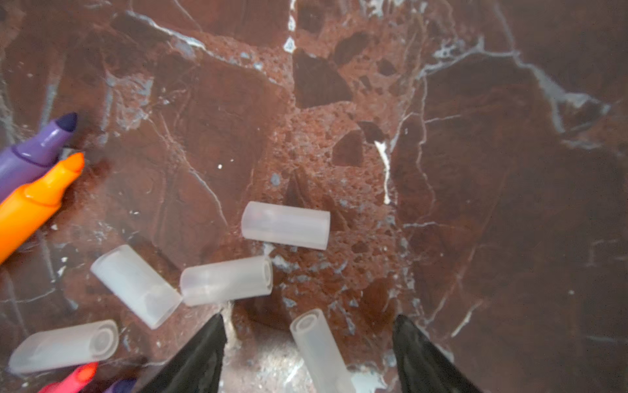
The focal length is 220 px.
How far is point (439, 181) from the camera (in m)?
0.100
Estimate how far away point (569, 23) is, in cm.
9.7
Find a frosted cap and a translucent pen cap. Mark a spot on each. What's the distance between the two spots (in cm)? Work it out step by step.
Frosted cap: at (125, 273), depth ≈ 9.6 cm
Translucent pen cap: at (330, 374), depth ≈ 9.8 cm
Difference across the image ≈ 9.9 cm
Depth difference = 9.8 - 9.6 = 0.2 cm
Total distance = √(difference across the image² + depth difference²) = √(9.9² + 0.2²) = 9.9 cm
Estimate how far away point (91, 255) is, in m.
0.108
